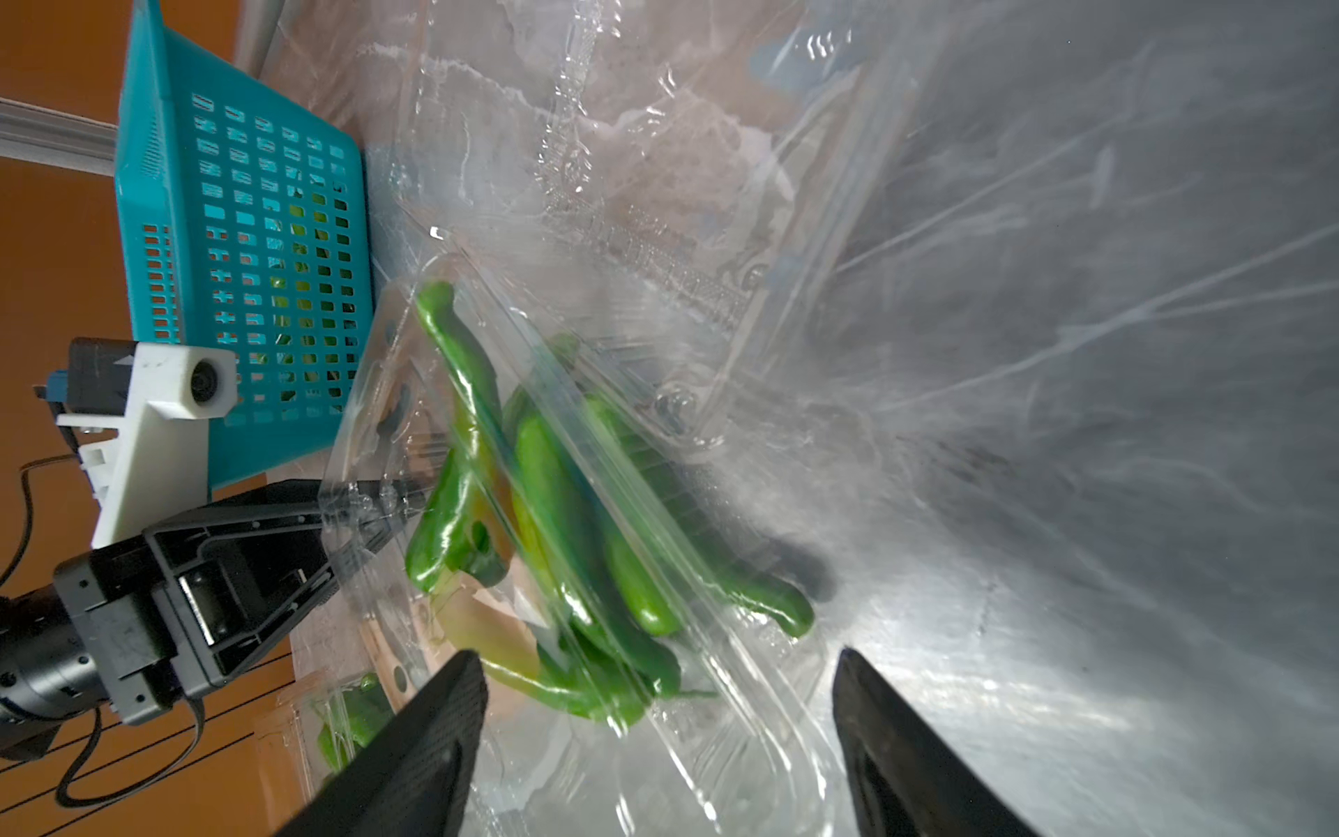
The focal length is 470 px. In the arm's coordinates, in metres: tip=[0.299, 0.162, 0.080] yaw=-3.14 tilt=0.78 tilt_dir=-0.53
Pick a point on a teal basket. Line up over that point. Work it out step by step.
Teal basket: at (239, 178)
Spot straight below the gripper: (801, 564)
Gap right in the image ≈ -0.297 m
Gap up in the image ≈ 0.150 m
Image right, in the arm's axes = (cos(yaw), sin(yaw)) = (cos(-3.14), sin(-3.14)) = (-1.000, -0.002)
Image up, in the arm's axes = (-sin(yaw), cos(yaw)) = (0.002, -1.000)
Move = gap right * image right + gap up * image up = -0.297 * (-1.000, -0.002) + 0.150 * (0.002, -1.000) = (0.297, -0.149) m
New position = tip + move = (0.299, 0.162) + (0.297, -0.149) = (0.596, 0.013) m
Distance to move = sqrt(0.297^2 + (-0.149)^2) = 0.332 m
Lined up to begin with (within 0.02 m)? 0.332 >= 0.02, so no
